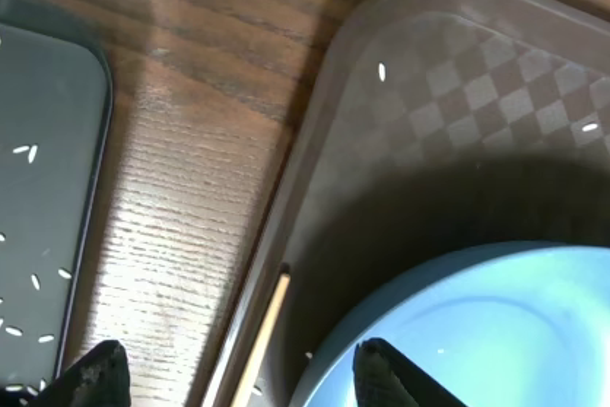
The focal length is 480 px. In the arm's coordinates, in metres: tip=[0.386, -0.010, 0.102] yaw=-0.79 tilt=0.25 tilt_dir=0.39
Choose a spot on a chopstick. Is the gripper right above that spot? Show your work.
Chopstick: pixel (257, 355)
Where the gripper would land: (215, 217)
Gap right in the picture ~ 0.019 m
Gap up in the picture ~ -0.065 m
Picture right, in the arm's axes = (cos(yaw), sin(yaw)) = (cos(-0.79), sin(-0.79)) = (0.704, -0.710)
Picture up, in the arm's axes = (-sin(yaw), cos(yaw)) = (0.710, 0.704)
Move = gap right * picture right + gap up * picture up = 0.019 * (0.704, -0.710) + (-0.065) * (0.710, 0.704) = (-0.033, -0.059) m
New position = tip + move = (0.386, -0.010) + (-0.033, -0.059) = (0.353, -0.069) m
Length of the move = sqrt((-0.033)**2 + (-0.059)**2) = 0.068 m
Lined up (within 0.02 m)? 0.068 >= 0.02, so no
